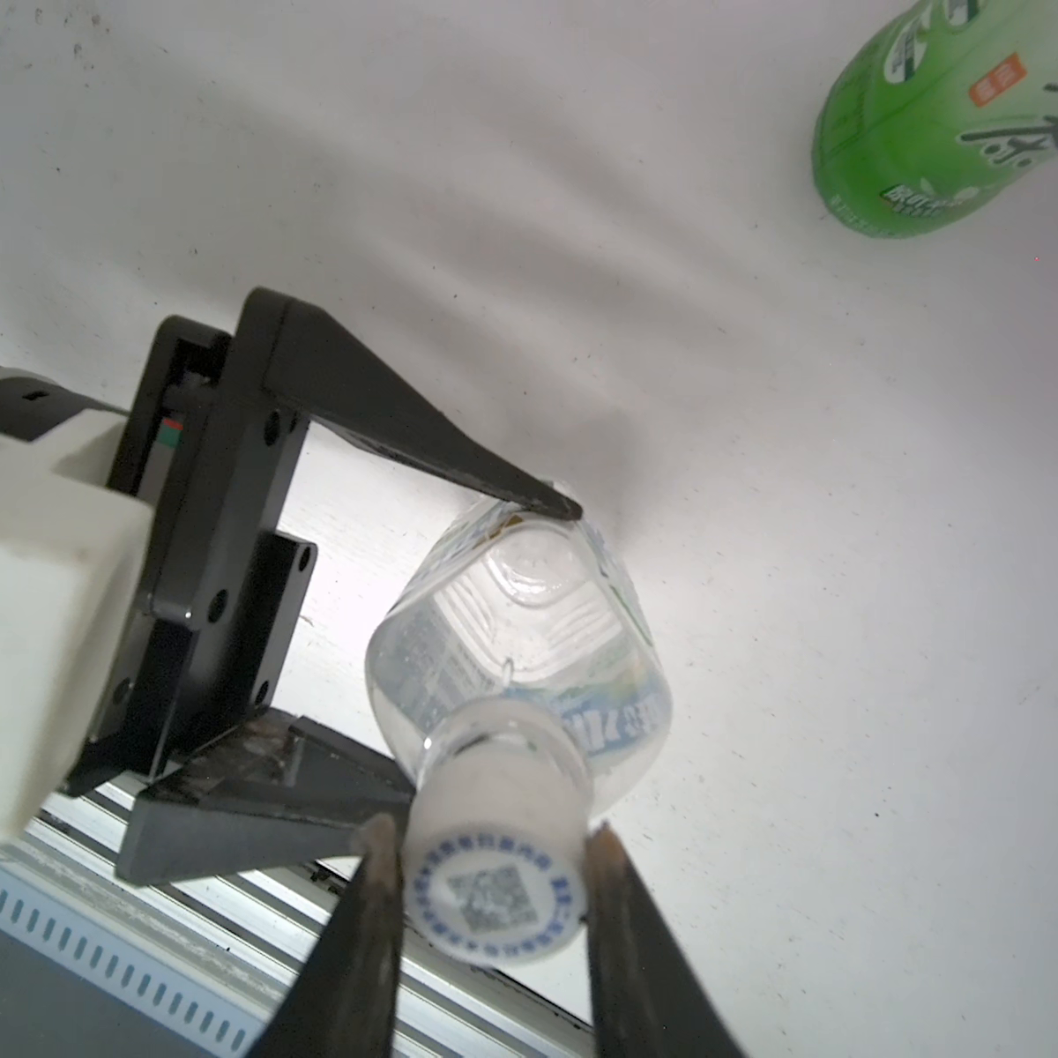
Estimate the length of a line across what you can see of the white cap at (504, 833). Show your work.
True size: about 2.6 cm
Opposite edges: (406, 829), (584, 837)
Size in the image = sqrt((584 - 406)^2 + (837 - 829)^2) = 178 px
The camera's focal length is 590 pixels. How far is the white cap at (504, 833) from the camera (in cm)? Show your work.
Depth = focal length * true size / size in the image = 590 * 2.6 / 178 = 8.6 cm
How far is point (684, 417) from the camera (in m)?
0.27
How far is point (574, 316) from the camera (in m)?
0.26
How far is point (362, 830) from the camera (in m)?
0.14
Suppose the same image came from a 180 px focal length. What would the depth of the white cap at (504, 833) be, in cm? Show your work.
Depth = focal length * true size / size in the image = 180 * 2.6 / 178 = 2.6 cm
